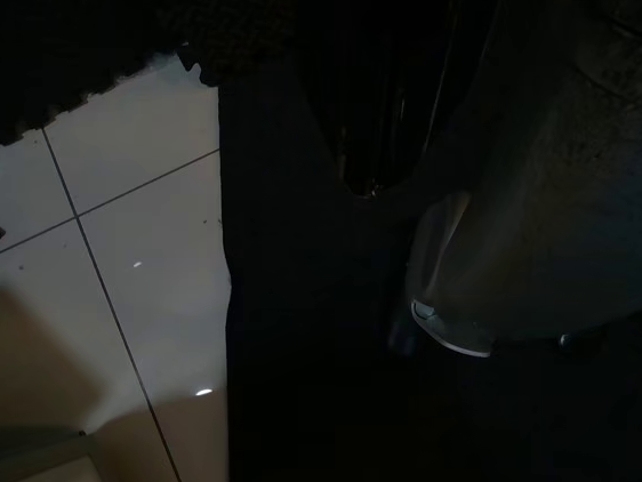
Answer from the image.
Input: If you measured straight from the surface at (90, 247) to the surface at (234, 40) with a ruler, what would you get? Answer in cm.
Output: 37.9 centimeters.
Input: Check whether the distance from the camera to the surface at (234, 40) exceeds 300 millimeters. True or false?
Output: True.
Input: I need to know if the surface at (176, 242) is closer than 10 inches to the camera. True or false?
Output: False.
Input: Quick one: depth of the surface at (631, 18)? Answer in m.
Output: 0.103 meters.
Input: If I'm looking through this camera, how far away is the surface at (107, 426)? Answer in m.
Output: 0.607 meters.
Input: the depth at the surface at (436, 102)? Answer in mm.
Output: 74 millimeters.
